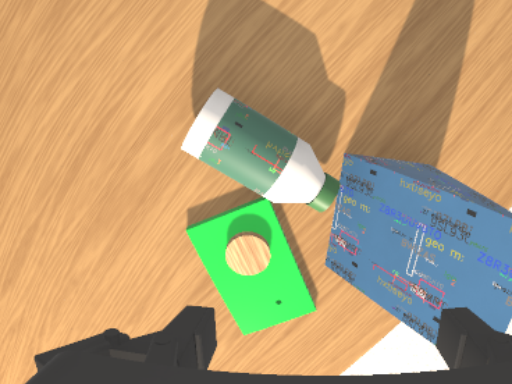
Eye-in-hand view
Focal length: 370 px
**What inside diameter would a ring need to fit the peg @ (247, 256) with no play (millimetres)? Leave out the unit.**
39

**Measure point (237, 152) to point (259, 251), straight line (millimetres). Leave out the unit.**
101

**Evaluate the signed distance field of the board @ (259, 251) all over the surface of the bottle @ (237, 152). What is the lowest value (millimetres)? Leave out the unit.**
9

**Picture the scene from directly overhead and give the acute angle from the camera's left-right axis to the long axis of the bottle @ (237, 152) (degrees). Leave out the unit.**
31

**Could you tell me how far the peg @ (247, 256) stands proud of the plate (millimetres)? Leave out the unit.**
9

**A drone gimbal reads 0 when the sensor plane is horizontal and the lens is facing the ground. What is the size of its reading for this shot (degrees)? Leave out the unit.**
17

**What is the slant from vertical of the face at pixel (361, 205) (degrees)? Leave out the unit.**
27

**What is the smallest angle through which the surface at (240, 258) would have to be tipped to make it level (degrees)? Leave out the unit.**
0

